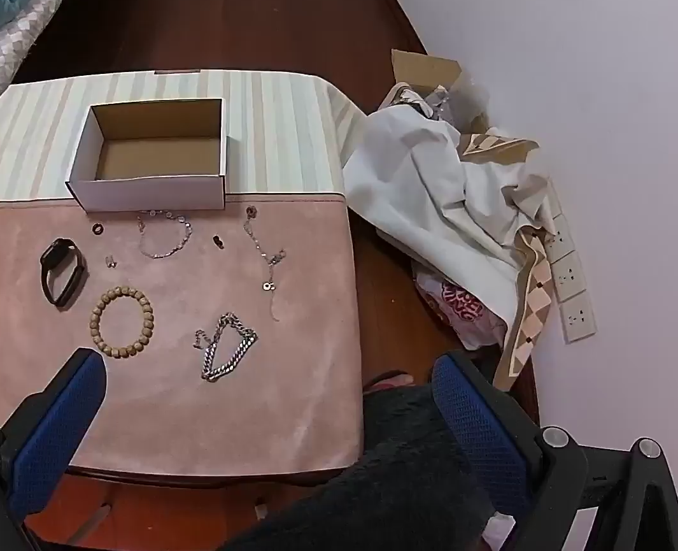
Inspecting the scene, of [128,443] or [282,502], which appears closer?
[128,443]

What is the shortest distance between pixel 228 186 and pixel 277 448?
1.025ft

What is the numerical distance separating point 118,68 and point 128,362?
114.4cm

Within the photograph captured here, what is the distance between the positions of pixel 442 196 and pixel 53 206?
72.8 centimetres

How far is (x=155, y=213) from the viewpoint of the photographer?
0.428m

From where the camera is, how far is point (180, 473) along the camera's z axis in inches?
13.38

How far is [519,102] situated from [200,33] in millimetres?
1103

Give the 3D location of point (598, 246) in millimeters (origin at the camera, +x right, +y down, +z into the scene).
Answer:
(543, -45, 682)

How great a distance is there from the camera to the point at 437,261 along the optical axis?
0.823 m

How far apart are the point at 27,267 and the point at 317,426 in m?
0.387

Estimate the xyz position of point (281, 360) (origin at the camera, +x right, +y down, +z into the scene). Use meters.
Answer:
(-0.059, 0.090, 0.408)

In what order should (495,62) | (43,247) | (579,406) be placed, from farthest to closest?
1. (495,62)
2. (579,406)
3. (43,247)

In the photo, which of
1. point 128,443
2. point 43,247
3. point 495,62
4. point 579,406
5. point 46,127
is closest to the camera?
point 128,443

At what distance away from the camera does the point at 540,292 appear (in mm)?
799

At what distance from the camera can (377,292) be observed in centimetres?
95.2

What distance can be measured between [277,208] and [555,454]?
1.430 feet

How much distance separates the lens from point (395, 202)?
92.0 centimetres

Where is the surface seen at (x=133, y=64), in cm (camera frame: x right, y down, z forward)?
(-66.9, -71.0, 104.6)

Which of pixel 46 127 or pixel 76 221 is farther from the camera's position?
pixel 46 127

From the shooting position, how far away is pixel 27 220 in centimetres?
38.1

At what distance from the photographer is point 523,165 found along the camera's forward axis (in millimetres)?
740

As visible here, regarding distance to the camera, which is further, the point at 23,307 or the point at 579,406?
the point at 579,406

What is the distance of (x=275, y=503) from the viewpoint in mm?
731
